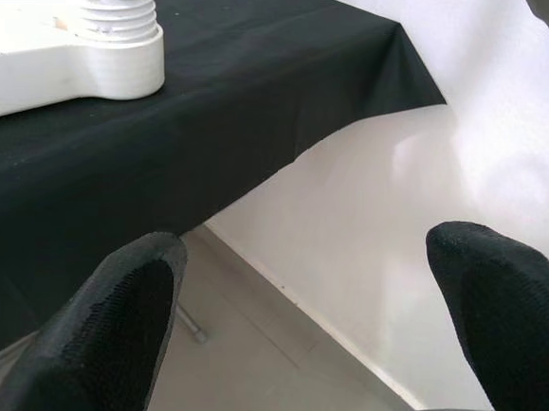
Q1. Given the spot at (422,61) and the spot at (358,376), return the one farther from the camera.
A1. The spot at (358,376)

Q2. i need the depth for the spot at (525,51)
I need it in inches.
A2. 15.4 in

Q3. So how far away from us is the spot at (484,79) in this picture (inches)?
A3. 17.1 in

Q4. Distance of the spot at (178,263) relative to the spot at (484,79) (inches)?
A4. 18.1 in

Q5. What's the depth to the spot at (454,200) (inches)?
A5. 20.9 in

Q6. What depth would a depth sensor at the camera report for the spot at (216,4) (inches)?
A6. 18.1 in

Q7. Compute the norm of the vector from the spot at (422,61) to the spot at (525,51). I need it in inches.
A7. 4.3 in

